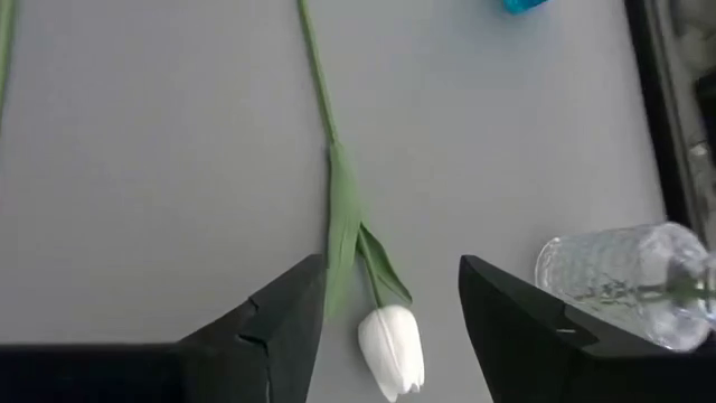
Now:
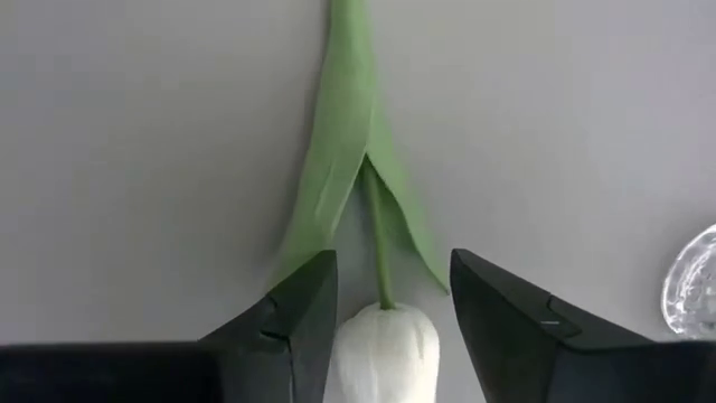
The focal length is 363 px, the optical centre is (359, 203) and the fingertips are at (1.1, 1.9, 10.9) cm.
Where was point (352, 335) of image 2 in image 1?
[368, 325]
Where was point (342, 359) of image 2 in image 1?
[365, 339]
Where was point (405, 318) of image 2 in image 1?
[393, 309]
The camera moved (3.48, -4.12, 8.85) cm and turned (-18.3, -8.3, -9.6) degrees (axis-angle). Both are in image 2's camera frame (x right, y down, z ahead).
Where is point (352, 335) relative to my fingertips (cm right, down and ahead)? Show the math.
In image 1: (368, 325)
Lens distortion: small
Corrected for the turn = (368, 325) rotated by (18.3, 8.3, 9.6) degrees = (409, 210)
Disparity in y = 210 - 335 = -125 px
Pixels from centre = 210 - 203 = 7 px
Depth = (focal length × move down - pixels from centre × move ahead) / disparity = (363 × (-4.12) - 7 × 8.85) / (-125) = (-1495.56 - 61.95) / (-125) = -1557.51 / (-125) = 12.5 cm
Right of the camera = (x - centre x) × depth / focal length = (352 - 359) × 12.5 / 363 = -0.2 cm
Down from the camera = (y - centre y) × depth / focal length = (335 - 203) × 12.5 / 363 = 4.5 cm
From the fingertips = (right, down, depth) - fingertips = (-0.2, 4.5, 12.5) - (1.1, 1.9, 10.9) = (-1.3, 2.6, 1.6) cm
Would closing now pinch that exact spot? no
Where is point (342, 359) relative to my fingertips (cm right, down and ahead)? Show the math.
In image 1: (365, 339)
Lens distortion: small
Corrected for the turn = (365, 339) rotated by (18.3, 8.3, 9.6) degrees = (404, 222)
Disparity in y = 222 - 359 = -137 px
Pixels from centre = 222 - 203 = 19 px
Depth = (focal length × move down - pixels from centre × move ahead) / disparity = (363 × (-4.12) - 19 × 8.85) / (-137) = (-1495.56 - 168.15) / (-137) = -1663.71 / (-137) = 12.1 cm
Right of the camera = (x - centre x) × depth / focal length = (342 - 359) × 12.1 / 363 = -0.6 cm
Down from the camera = (y - centre y) × depth / focal length = (359 - 203) × 12.1 / 363 = 5.2 cm
From the fingertips = (right, down, depth) - fingertips = (-0.6, 5.2, 12.1) - (1.1, 1.9, 10.9) = (-1.7, 3.3, 1.2) cm
Would closing now pinch that exact spot? no
